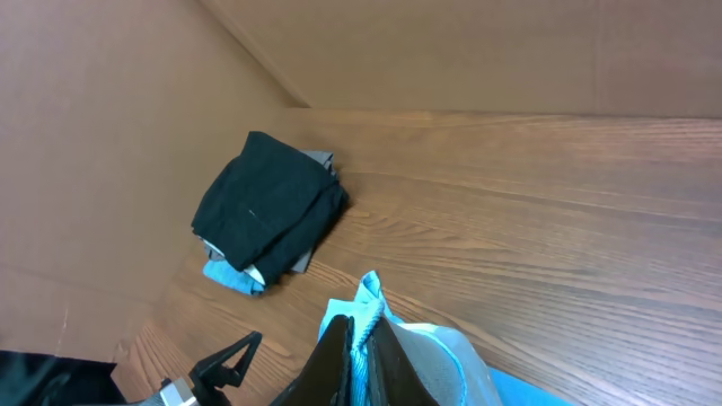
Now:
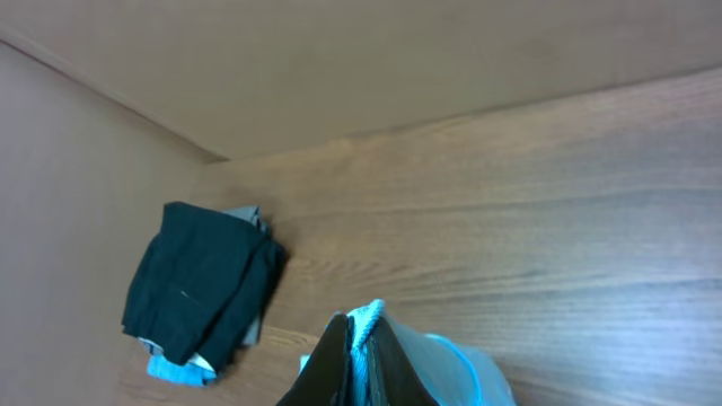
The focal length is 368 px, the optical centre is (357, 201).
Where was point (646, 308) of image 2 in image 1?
[690, 329]
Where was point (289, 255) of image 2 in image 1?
[350, 204]
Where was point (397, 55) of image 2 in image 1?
[507, 40]
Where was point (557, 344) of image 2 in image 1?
[589, 338]
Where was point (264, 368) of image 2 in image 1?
[306, 295]
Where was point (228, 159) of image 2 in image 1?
[309, 107]
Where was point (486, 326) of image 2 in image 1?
[524, 307]
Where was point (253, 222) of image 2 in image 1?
[325, 166]
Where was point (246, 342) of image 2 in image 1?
[295, 269]
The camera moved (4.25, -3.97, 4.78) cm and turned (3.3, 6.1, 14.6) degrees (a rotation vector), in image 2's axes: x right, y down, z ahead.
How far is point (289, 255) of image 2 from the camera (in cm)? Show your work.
Match in image 1: (350, 204)
Lens distortion: small
Without the rotation = (350, 204) rotated by (-3.3, -6.1, -14.6) degrees = (315, 232)
Shift in x = 315 - 289 = 26 px
Pixels from centre = 315 - 357 = -42 px
Depth = (focal length * move right - pixels from centre * move ahead) / shift = (368 * 4.25 - (-42) * 4.78) / 26 = (1564 - (-200.76)) / 26 = 1764.76 / 26 = 67.9 cm
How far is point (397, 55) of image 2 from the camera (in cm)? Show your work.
Match in image 1: (507, 40)
Lens distortion: small
Without the rotation = (507, 40) rotated by (-3.3, -6.1, -14.6) degrees = (421, 43)
Shift in x = 421 - 397 = 24 px
Pixels from centre = 421 - 357 = 64 px
Depth = (focal length * move right - pixels from centre * move ahead) / shift = (368 * 4.25 - 64 * 4.78) / 24 = (1564 - 305.92) / 24 = 1258.08 / 24 = 52.4 cm
